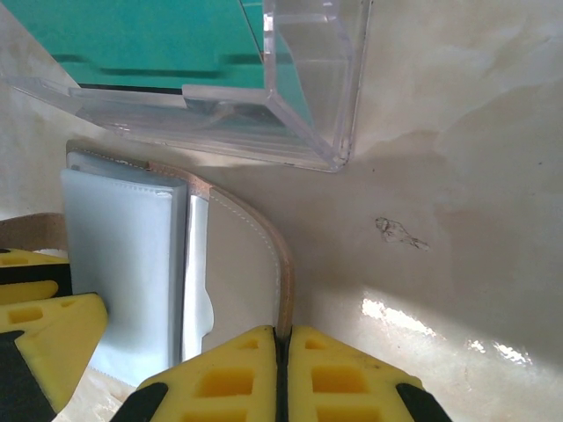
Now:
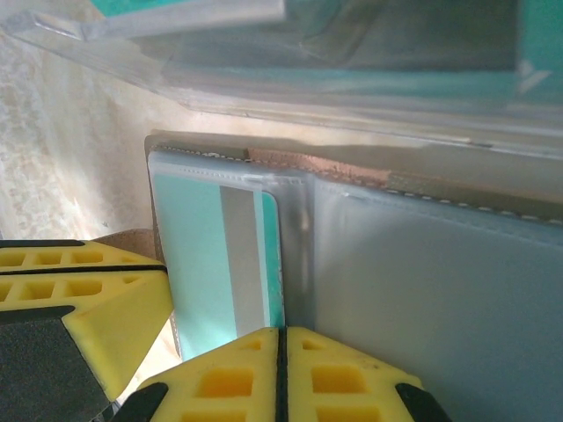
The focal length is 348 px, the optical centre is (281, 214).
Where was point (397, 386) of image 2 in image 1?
on the gripper
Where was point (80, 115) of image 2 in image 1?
[2, 125]
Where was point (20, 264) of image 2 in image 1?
out of view
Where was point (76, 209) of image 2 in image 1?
out of view
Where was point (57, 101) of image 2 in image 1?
out of view
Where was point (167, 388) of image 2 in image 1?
on the gripper
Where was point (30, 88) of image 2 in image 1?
out of view
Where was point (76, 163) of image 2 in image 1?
out of view
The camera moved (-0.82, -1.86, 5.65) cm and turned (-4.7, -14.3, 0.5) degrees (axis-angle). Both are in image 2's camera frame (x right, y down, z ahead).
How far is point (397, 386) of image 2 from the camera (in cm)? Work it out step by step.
Match in image 1: it moves with the camera, so can't triangulate
Depth ≈ 6.2 cm
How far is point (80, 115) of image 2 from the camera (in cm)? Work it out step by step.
Match in image 1: (2, 125)
Lens distortion: small
With the camera's turn undone = (2, 125) rotated by (4.7, 14.3, -0.5) degrees = (118, 111)
Parallax in x = 118 - 80 = 38 px
Pixels from centre = 118 - 281 = -163 px
Depth = (focal length × move right - pixels from centre × move ahead) / parallax = (348 × (-0.82) - (-163) × 5.65) / 38 = (-285.36 - (-920.95)) / 38 = 635.59 / 38 = 16.7 cm
